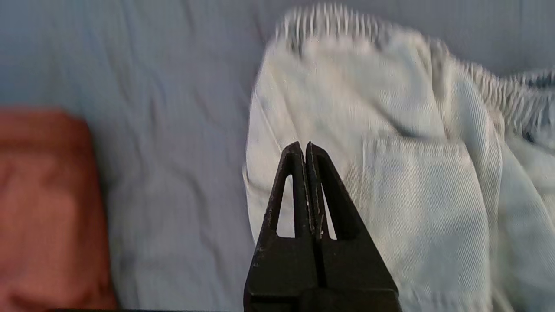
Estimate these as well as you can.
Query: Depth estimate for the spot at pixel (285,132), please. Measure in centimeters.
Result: Approximately 24.8 cm.
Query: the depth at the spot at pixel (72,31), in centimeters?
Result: Approximately 26.7 cm.
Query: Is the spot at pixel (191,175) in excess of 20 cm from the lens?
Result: Yep.
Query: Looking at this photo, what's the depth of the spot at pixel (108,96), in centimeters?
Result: Approximately 26.9 cm.
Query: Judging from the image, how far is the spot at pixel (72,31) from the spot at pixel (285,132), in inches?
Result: Approximately 9.1 in.
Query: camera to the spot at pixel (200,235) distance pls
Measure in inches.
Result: Approximately 10.7 in.
